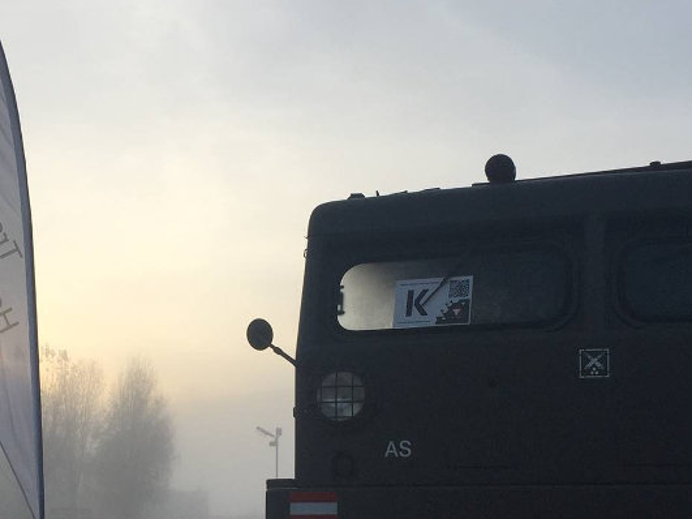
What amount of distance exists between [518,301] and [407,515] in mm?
1199

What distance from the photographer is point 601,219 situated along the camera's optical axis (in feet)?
20.0

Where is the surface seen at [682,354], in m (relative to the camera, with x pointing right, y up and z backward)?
(1.51, -0.43, -5.71)

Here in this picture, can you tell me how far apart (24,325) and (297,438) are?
1.46m

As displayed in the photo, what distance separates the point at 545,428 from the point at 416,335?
0.79 metres

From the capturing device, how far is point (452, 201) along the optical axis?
629 cm

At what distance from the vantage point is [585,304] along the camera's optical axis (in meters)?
5.95

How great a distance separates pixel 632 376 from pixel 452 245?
1.14 metres

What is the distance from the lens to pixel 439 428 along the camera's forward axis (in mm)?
5869

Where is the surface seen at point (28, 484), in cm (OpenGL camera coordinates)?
(-158, -111, -599)

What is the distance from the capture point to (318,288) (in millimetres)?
6383

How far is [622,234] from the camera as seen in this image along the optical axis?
6.10 m

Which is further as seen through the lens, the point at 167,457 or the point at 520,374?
the point at 167,457

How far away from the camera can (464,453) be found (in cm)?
582

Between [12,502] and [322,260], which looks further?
[12,502]

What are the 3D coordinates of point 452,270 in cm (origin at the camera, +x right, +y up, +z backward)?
(53, -6, -628)

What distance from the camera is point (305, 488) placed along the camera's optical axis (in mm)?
5874

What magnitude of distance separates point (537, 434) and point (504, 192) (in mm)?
1242

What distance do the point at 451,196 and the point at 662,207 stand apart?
1.01 meters

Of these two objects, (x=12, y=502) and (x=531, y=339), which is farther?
(x=12, y=502)

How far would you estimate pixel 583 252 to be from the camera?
6.08 meters
